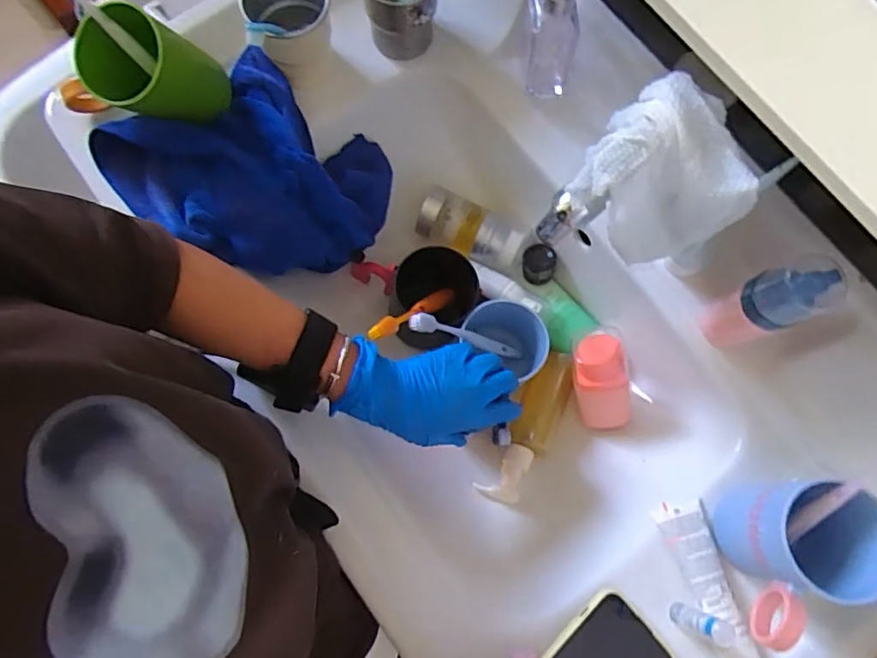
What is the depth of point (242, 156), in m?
0.499
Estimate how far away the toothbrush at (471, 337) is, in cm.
56.7
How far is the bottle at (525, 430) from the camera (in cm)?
59.7
